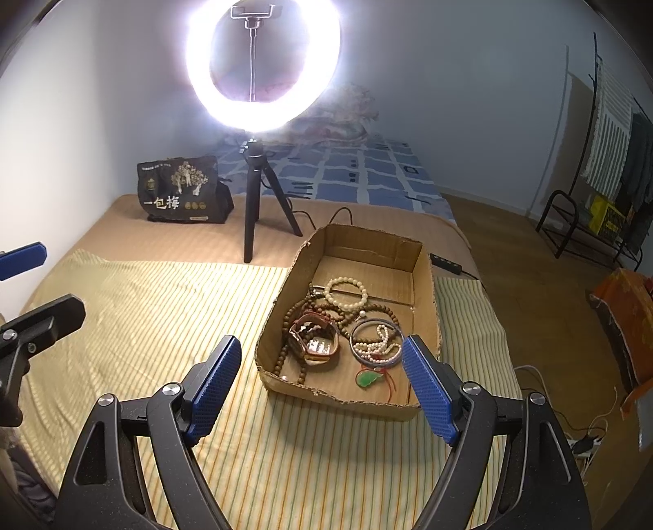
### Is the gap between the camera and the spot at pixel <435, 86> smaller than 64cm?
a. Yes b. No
b

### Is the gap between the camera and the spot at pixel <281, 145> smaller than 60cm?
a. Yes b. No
b

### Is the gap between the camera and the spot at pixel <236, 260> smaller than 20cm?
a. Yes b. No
b

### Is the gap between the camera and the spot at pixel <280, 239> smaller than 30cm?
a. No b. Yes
a

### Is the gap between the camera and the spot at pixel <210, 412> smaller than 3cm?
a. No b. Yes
a

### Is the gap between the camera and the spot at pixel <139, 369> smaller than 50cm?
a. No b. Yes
b

